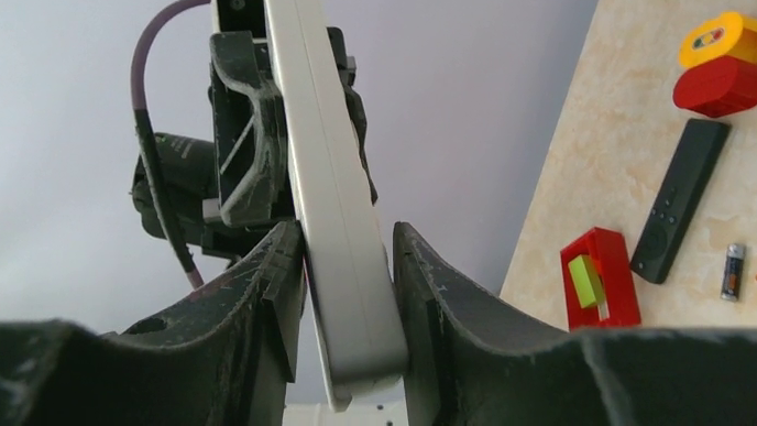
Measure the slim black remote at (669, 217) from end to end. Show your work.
Physical size ≈ 15.0 cm
Opposite edges: (644, 279), (710, 121)
Size in the image = sqrt((710 - 644)^2 + (279 - 121)^2) = 171 px
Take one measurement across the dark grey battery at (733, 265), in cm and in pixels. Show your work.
Physical size ≈ 4.2 cm
Opposite edges: (729, 299), (737, 244)
Size in the image = sqrt((737 - 729)^2 + (299 - 244)^2) = 56 px
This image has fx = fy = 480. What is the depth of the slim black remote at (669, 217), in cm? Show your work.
Depth = focal length * physical size / size in the image = 480 * 15.0 / 171 = 42.1 cm
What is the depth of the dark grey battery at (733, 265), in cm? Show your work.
Depth = focal length * physical size / size in the image = 480 * 4.2 / 56 = 36.0 cm
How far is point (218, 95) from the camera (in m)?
0.233
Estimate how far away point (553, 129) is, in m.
0.747
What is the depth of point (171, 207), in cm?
28.3
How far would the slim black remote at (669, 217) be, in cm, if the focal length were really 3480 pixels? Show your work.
Depth = focal length * physical size / size in the image = 3480 * 15.0 / 171 = 305.3 cm
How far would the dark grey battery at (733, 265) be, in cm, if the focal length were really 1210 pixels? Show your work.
Depth = focal length * physical size / size in the image = 1210 * 4.2 / 56 = 90.8 cm
